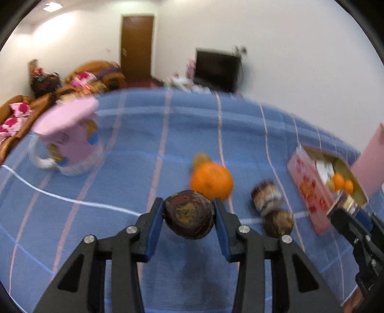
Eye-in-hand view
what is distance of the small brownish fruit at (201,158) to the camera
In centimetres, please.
About 18.0cm
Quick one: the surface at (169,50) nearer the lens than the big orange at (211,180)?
No
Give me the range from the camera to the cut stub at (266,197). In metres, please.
About 0.138m
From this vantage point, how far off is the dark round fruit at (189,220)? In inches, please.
About 3.9in
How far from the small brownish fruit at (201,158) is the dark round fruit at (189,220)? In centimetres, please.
About 9.4cm
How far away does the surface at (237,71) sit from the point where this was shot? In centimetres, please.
About 120.0cm
